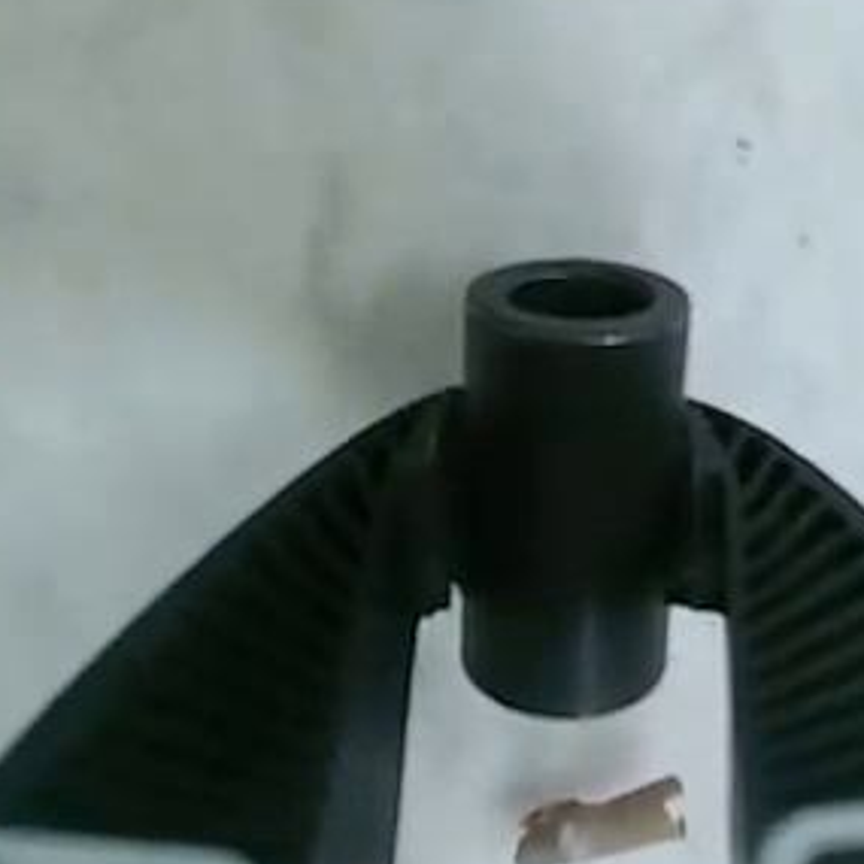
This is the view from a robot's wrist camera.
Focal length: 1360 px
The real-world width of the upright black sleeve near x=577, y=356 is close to 2.1 cm.
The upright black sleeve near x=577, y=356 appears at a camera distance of 11.0 cm.
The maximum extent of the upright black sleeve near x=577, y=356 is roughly 4.1 cm.
